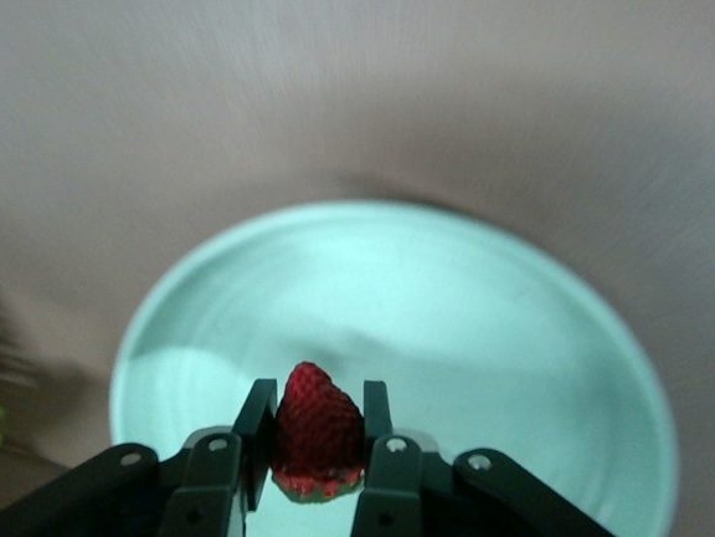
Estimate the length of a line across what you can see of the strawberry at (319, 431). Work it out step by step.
Actual size ≈ 3.7 cm
Endpoints: (314, 502), (325, 372)
Size in pixels = √((325 − 314)² + (502 − 372)²) = 130 px
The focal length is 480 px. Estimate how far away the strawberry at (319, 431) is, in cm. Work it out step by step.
Depth = focal length × actual size / size in pixels = 480 × 3.7 / 130 = 13.7 cm
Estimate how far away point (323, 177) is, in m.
0.169
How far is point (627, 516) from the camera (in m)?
0.168
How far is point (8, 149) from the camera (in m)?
0.187
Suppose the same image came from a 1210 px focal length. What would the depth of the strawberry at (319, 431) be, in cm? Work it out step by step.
Depth = focal length × actual size / size in pixels = 1210 × 3.7 / 130 = 34.4 cm
